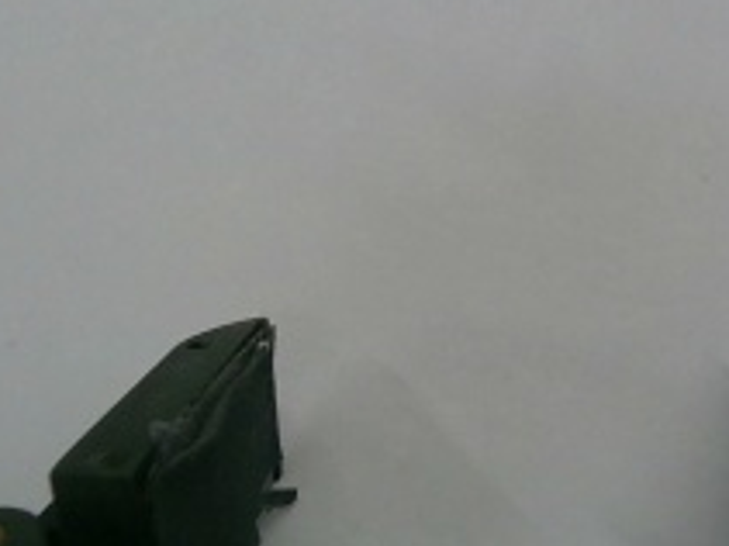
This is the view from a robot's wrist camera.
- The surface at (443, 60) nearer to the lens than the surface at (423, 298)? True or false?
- false
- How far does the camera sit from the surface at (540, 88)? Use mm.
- Its depth is about 145 mm.
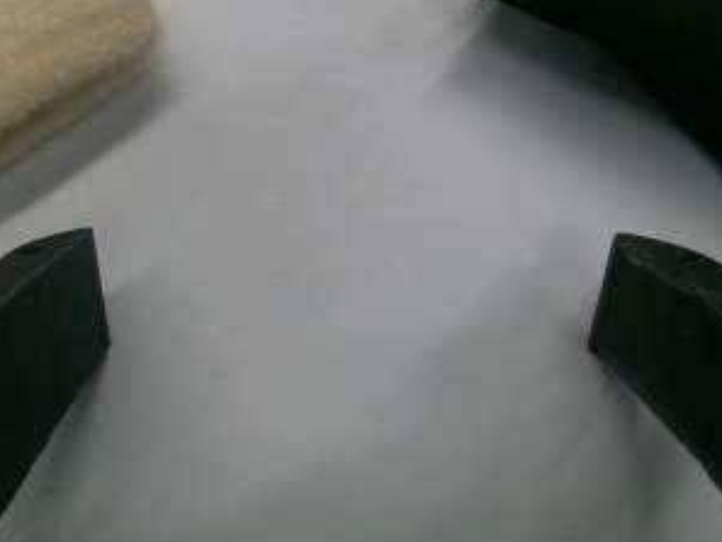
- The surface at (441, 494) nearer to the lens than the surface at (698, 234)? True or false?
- true
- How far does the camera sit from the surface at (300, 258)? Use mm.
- Its depth is about 105 mm.
